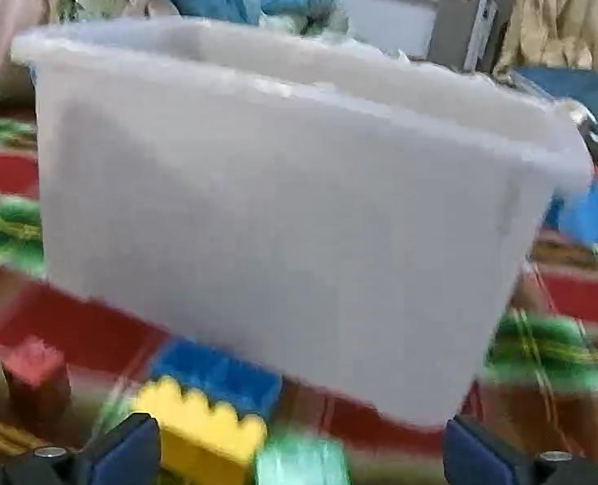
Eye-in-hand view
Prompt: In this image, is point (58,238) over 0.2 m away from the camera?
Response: Yes

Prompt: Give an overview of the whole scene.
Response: A large whitish plastic bin stands on a patterned cloth, with several colourful toy bricks in front of it. Parts of a gripper show at the bottom edge, and assorted fabric and other items are in the background.

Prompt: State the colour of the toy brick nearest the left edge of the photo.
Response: The toy brick nearest the left edge is red.

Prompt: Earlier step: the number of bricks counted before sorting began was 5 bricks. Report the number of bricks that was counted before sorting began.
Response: The count before sorting began was 5 bricks.

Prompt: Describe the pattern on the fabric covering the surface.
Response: The fabric has a striped, plaid-like pattern.

